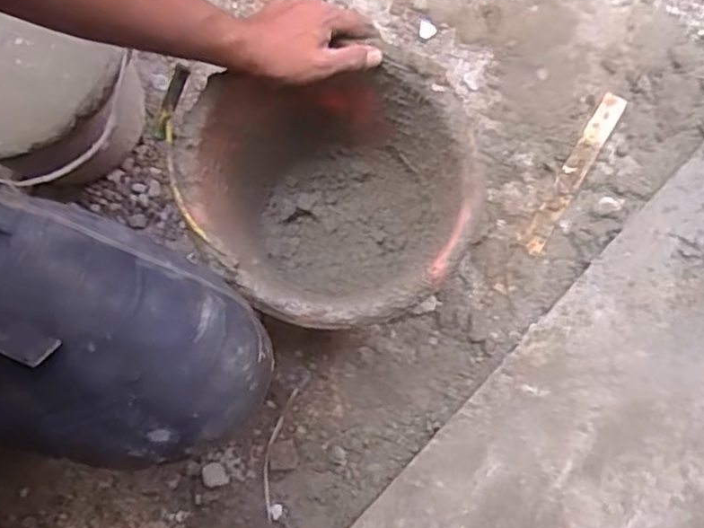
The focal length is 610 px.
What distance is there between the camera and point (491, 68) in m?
0.797

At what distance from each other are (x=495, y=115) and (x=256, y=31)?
1.172 feet

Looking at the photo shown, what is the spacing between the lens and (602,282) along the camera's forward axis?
26.58 inches

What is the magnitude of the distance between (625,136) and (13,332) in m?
0.724

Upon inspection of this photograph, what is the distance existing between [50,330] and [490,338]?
1.545ft

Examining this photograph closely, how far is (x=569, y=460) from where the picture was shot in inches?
24.10

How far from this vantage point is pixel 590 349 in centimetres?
65.1

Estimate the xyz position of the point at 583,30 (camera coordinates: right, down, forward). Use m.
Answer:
(0.312, -0.315, 0.827)

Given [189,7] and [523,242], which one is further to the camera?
[523,242]

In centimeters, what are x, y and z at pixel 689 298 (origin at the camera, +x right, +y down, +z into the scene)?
(36.5, 3.8, 66.2)

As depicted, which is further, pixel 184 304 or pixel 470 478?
pixel 470 478

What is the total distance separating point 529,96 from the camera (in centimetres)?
78.7

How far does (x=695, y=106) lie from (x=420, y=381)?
0.493 m

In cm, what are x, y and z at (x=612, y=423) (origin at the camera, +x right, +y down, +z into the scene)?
(26.7, 16.3, 62.2)

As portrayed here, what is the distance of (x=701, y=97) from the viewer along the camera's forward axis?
2.529 ft

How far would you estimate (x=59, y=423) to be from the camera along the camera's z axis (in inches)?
16.57

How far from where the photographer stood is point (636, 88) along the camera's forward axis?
2.612ft

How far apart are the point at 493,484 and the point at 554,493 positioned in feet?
0.196

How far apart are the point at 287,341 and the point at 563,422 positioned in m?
0.315

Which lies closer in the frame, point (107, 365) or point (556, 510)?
point (107, 365)

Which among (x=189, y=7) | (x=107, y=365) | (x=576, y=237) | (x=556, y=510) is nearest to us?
(x=107, y=365)

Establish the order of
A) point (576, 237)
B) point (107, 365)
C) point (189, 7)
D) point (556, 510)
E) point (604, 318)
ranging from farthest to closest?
point (576, 237)
point (604, 318)
point (556, 510)
point (189, 7)
point (107, 365)

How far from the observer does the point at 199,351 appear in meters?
0.428
